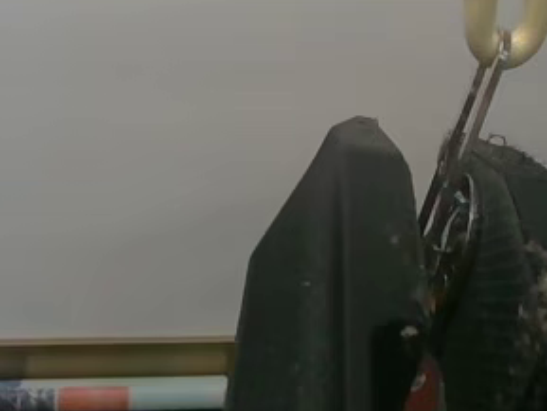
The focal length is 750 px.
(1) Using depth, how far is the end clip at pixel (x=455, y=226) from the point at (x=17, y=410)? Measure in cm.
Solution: About 107.0cm
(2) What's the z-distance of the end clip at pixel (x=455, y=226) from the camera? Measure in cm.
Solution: About 8.4cm
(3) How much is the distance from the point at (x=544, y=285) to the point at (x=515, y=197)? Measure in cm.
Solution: About 1.2cm
